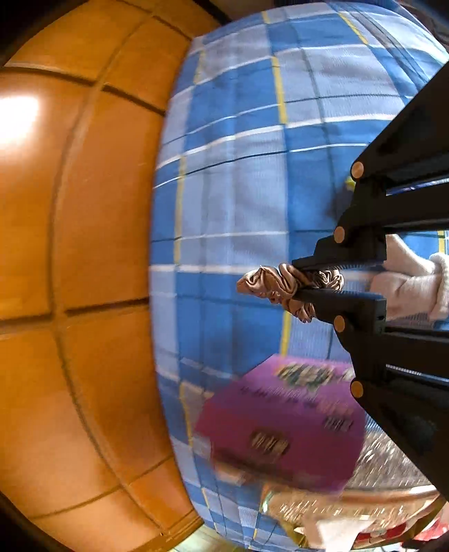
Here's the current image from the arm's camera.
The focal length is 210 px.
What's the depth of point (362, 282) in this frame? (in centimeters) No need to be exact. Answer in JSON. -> {"answer_cm": 17}
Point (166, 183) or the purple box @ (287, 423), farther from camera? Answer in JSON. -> {"answer": "point (166, 183)"}
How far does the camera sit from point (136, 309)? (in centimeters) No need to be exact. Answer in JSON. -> {"answer_cm": 32}
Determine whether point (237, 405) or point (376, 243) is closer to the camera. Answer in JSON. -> {"answer": "point (376, 243)"}
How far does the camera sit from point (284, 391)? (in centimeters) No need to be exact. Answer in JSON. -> {"answer_cm": 14}
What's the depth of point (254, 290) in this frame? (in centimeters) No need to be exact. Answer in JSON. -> {"answer_cm": 11}
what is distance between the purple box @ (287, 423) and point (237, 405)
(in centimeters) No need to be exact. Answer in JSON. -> {"answer_cm": 4}
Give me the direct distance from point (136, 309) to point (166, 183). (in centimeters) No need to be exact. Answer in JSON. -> {"answer_cm": 21}
